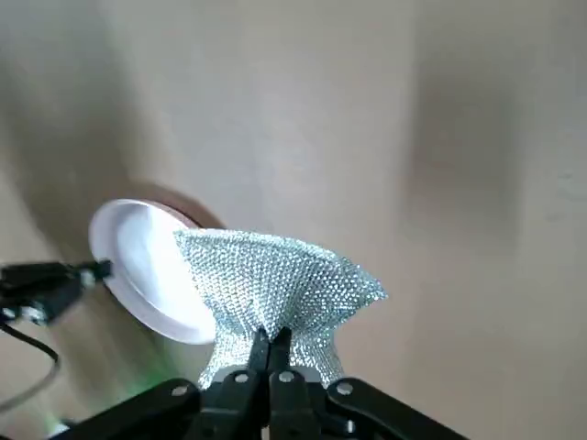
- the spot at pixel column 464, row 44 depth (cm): 20.4
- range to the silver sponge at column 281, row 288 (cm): 14.4
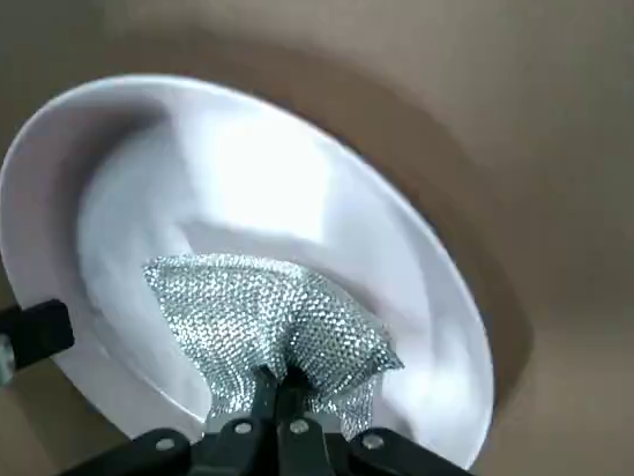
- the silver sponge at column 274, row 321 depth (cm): 14.2
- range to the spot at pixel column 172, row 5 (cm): 12.0
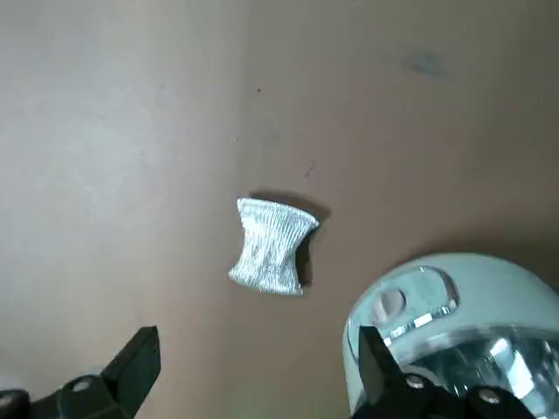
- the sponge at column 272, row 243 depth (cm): 39.5
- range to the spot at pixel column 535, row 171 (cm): 34.1
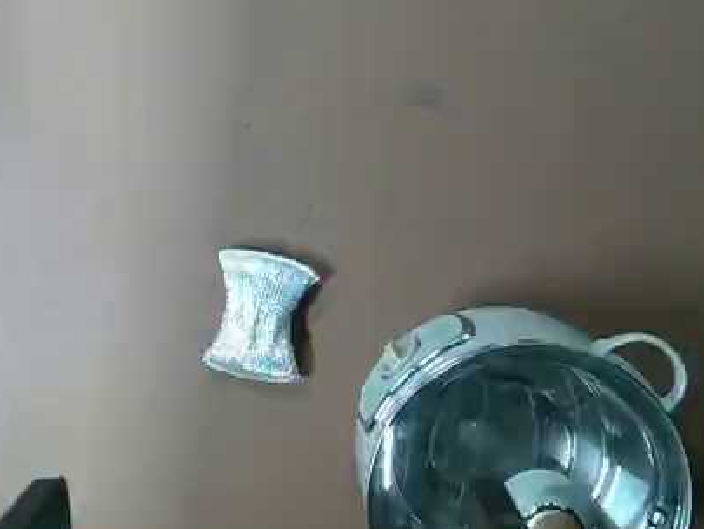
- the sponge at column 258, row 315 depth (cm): 62.0
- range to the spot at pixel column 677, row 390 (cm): 52.8
